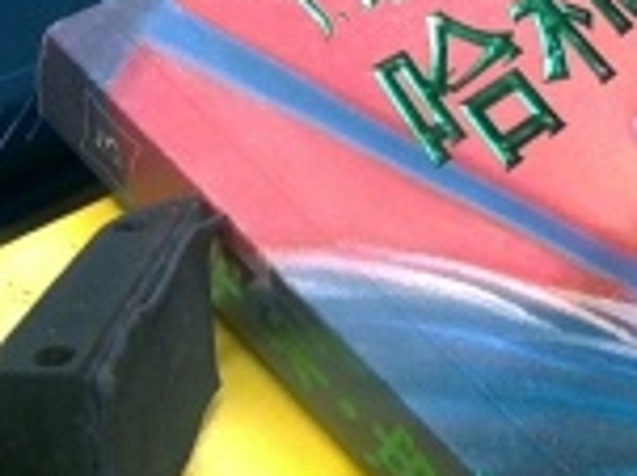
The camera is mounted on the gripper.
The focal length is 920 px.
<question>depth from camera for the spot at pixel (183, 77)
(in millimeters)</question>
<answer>98 millimeters</answer>
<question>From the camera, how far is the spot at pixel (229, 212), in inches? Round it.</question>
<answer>4 inches</answer>
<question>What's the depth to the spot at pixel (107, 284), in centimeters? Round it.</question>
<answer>8 centimeters</answer>
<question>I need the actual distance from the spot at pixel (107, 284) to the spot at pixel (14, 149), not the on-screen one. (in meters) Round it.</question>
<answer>0.10 meters</answer>
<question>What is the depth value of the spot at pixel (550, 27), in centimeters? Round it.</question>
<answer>12 centimeters</answer>
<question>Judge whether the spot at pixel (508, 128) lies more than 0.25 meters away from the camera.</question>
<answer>no</answer>
